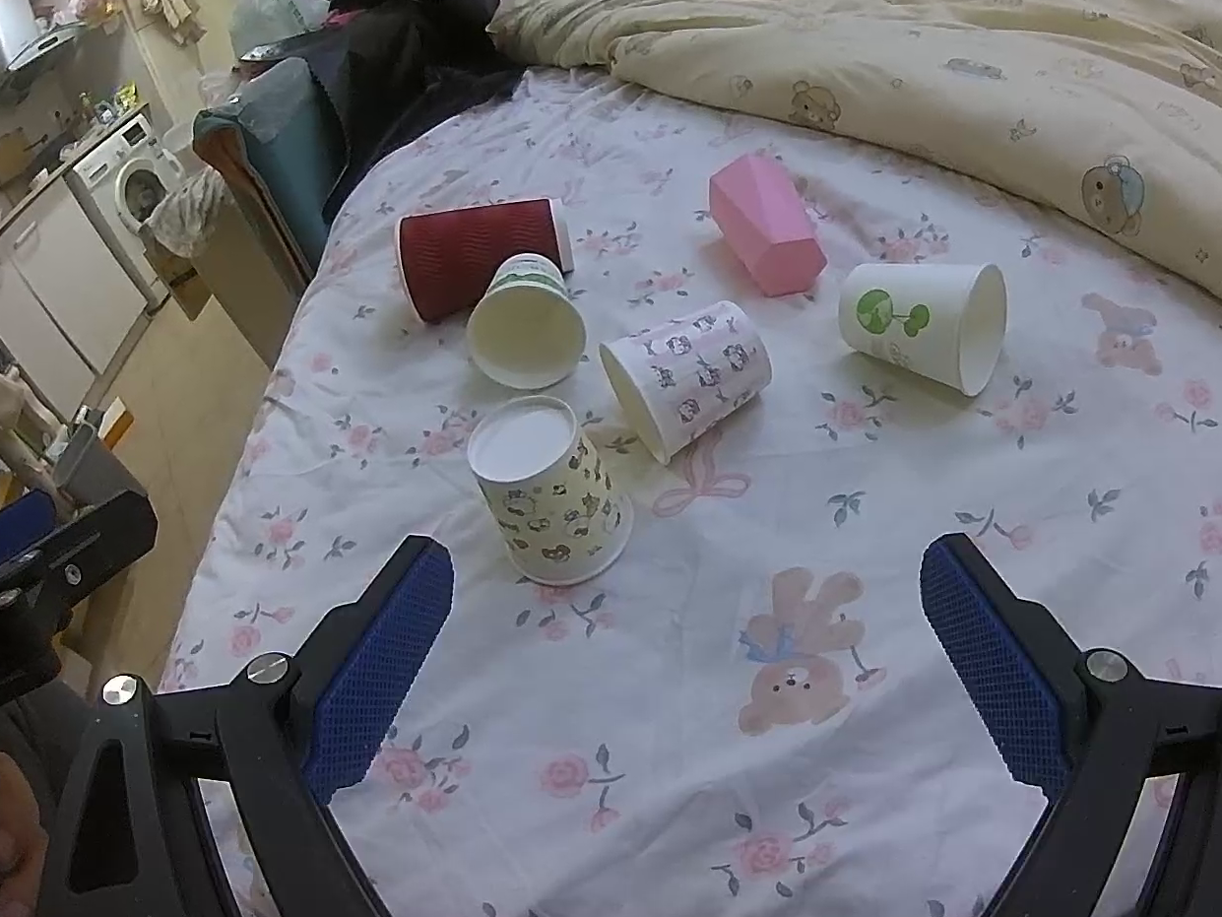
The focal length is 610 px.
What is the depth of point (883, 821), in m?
0.165
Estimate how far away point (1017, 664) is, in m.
0.071
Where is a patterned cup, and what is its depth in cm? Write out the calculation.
Location: (526, 328)
Opposite edges: (483, 297), (582, 355)
Apparent span = √((582 - 483)² + (355 - 297)²) = 115 px
True span ≈ 7.0 cm
Distance from the camera = focal length · true span / apparent span = 610 · 7.0 / 115 = 37.1 cm
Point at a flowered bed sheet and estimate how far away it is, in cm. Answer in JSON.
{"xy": [630, 791], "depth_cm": 19.7}
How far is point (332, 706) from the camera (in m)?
0.063
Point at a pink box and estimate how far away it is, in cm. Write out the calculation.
Location: (761, 217)
Opposite edges: (731, 248), (804, 206)
Apparent span = √((804 - 731)² + (248 - 206)²) = 84 px
True span ≈ 5.8 cm
Distance from the camera = focal length · true span / apparent span = 610 · 5.8 / 84 = 42.1 cm
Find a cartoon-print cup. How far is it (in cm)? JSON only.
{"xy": [564, 519], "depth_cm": 25.7}
